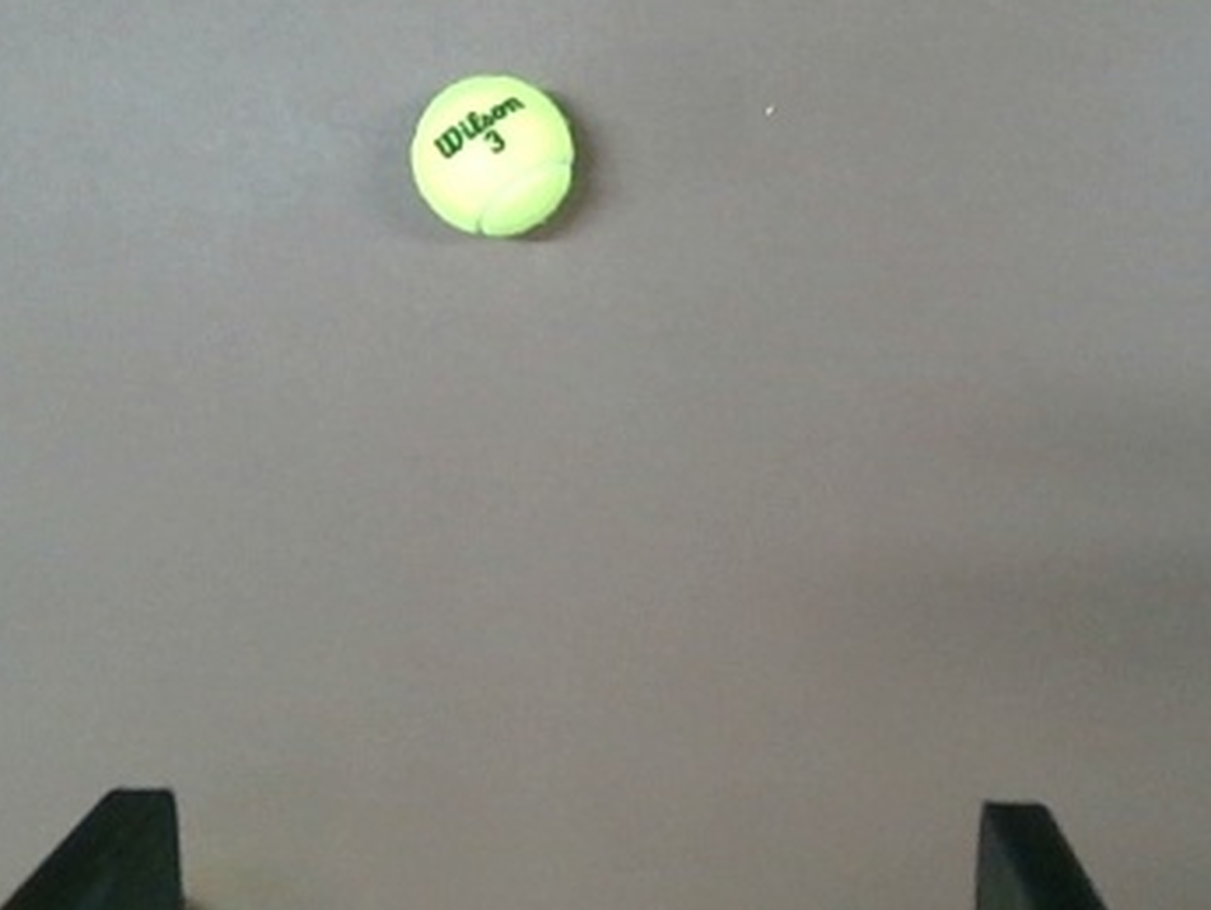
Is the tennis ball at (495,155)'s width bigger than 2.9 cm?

yes

